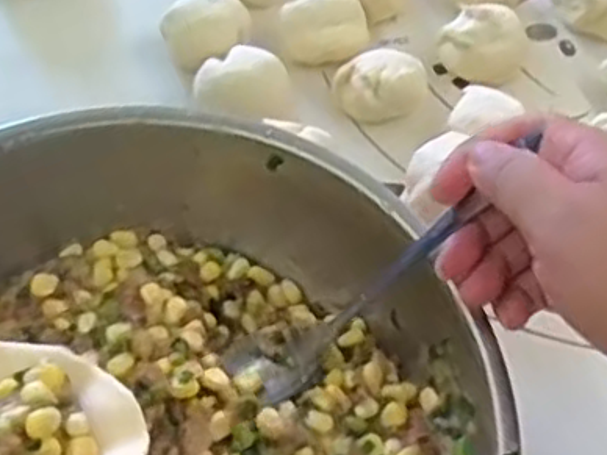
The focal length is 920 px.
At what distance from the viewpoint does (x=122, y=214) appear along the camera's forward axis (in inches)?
19.18

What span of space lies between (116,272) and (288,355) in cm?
8.8

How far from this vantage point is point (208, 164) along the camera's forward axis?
0.496 meters

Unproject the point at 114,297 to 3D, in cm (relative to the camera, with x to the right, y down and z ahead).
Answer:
(-8.0, 3.0, 39.0)

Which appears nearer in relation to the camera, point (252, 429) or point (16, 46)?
point (252, 429)

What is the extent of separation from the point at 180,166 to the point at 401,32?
0.153 meters

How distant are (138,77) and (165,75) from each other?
14 millimetres

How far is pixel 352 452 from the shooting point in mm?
343

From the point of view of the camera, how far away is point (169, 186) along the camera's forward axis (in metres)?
0.491

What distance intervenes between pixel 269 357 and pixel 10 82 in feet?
0.757

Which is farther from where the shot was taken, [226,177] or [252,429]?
[226,177]

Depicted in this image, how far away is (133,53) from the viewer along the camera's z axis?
50.6 centimetres

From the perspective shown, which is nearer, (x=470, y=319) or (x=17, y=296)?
(x=470, y=319)

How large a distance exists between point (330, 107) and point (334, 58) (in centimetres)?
3.0

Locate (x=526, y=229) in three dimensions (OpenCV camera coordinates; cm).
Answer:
(7.1, 0.0, 29.5)

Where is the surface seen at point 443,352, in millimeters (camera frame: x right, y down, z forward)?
(53, 48, 355)

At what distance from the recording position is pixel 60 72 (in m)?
0.495

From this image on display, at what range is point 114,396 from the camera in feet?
0.950

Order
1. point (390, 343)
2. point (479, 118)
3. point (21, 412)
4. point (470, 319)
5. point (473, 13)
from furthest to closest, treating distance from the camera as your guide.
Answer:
point (473, 13) → point (479, 118) → point (390, 343) → point (470, 319) → point (21, 412)

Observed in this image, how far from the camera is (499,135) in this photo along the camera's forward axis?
0.335 m

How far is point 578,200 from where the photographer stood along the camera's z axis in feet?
0.942

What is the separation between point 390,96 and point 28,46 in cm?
20.5

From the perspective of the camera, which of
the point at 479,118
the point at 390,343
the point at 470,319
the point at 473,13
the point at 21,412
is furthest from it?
the point at 473,13
